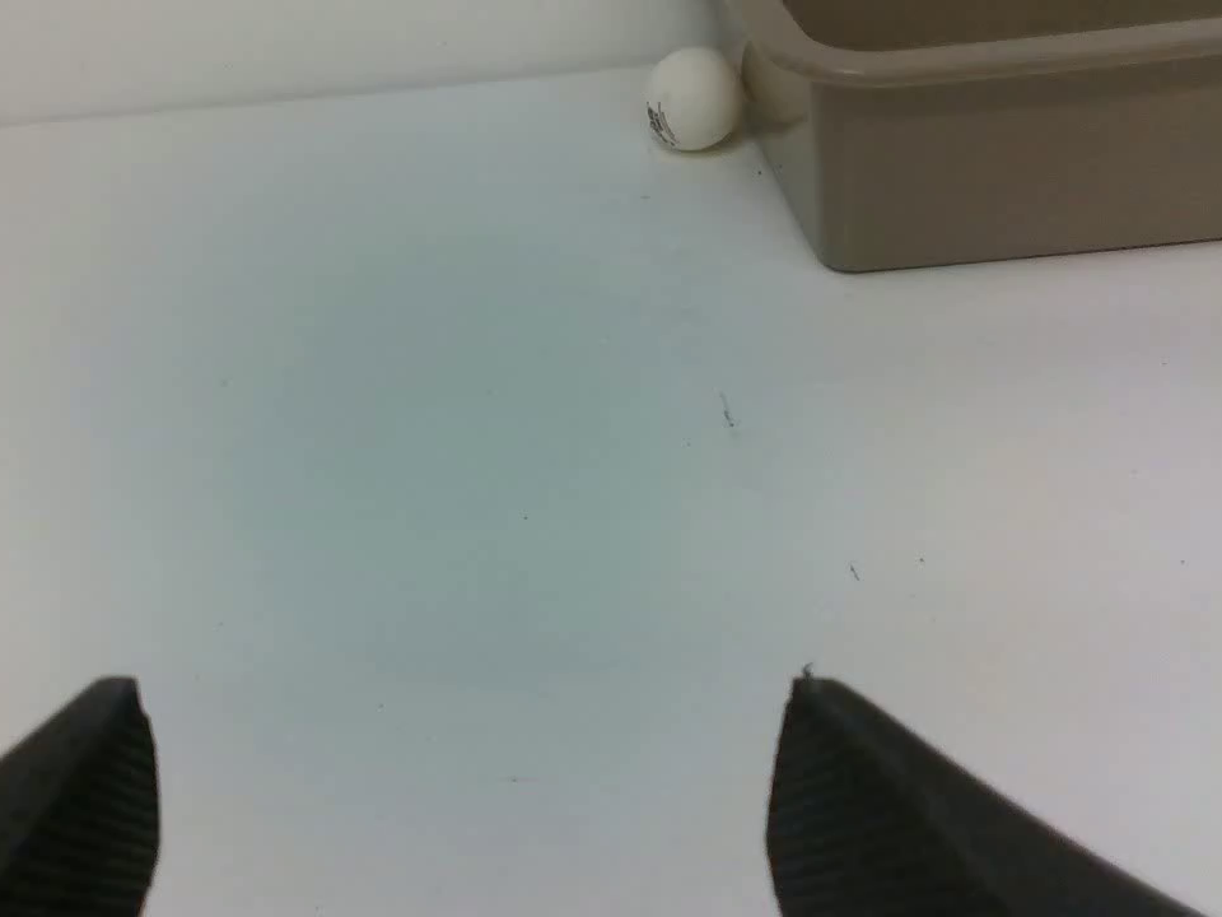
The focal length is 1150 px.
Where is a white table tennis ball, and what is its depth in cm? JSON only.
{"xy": [694, 87], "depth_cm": 46.7}
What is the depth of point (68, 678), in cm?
30.9
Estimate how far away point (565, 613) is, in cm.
31.1
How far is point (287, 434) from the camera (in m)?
0.377
